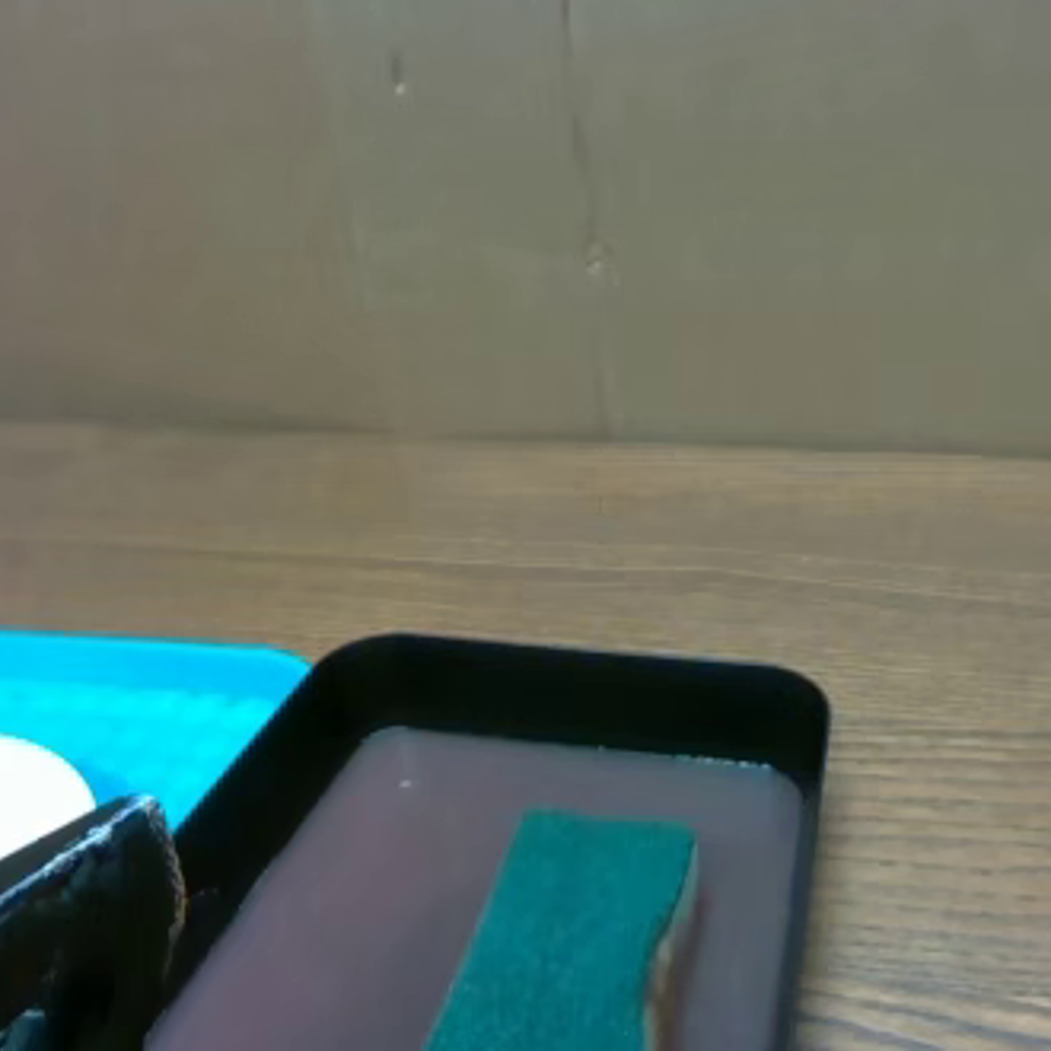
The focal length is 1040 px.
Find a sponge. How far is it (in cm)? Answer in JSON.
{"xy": [558, 988], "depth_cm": 25.6}
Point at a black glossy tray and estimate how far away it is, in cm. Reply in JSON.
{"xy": [507, 695], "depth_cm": 38.3}
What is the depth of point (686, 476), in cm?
60.5
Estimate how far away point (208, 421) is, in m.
0.724
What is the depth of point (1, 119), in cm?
65.7
